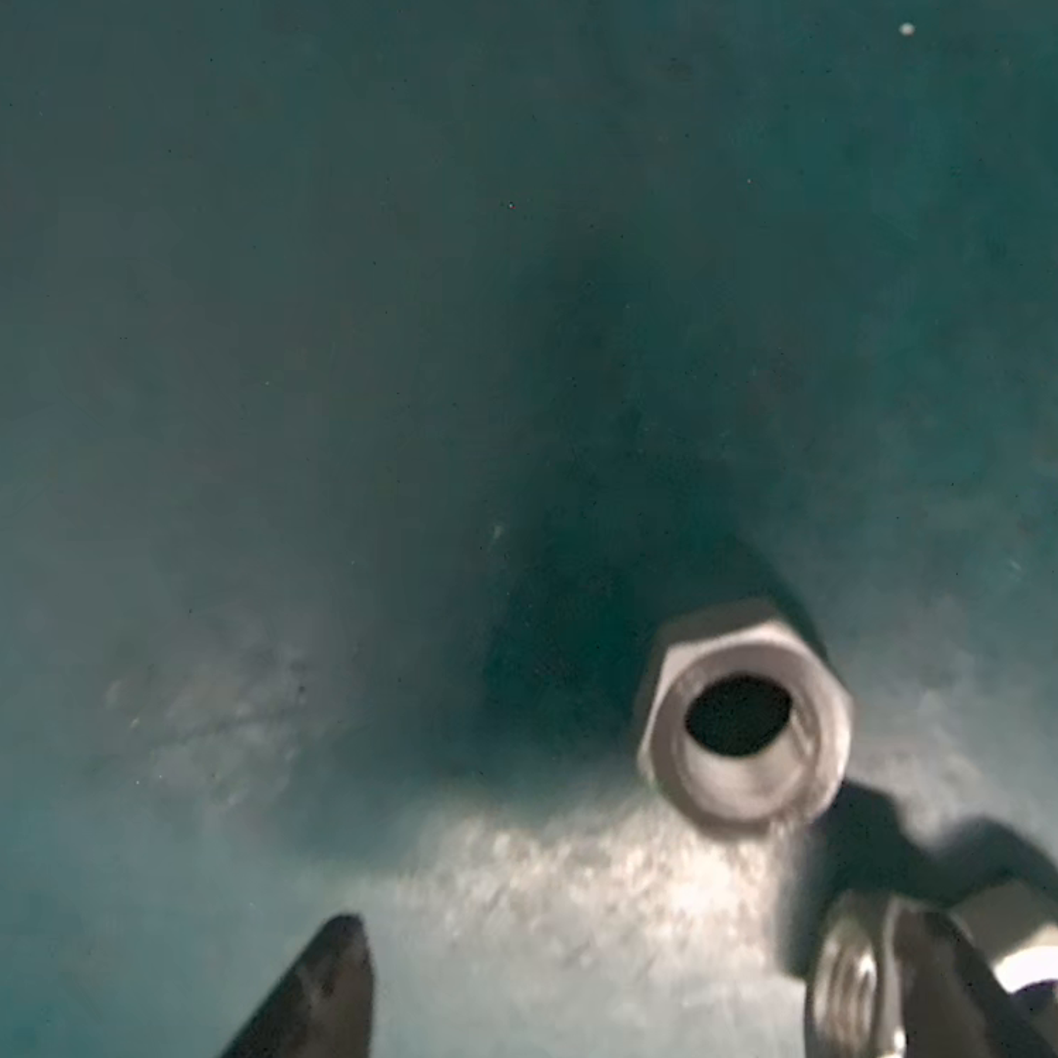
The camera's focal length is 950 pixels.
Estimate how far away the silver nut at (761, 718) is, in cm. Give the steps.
Real size ≈ 2.5 cm
Edges: (637, 718), (852, 718)
Apparent size = 852 - 637 = 215 px
Distance from the camera = focal length · real size / apparent size = 950 · 2.5 / 215 = 11.0 cm
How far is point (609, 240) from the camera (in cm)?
11.2
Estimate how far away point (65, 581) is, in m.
0.114
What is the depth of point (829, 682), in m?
0.111
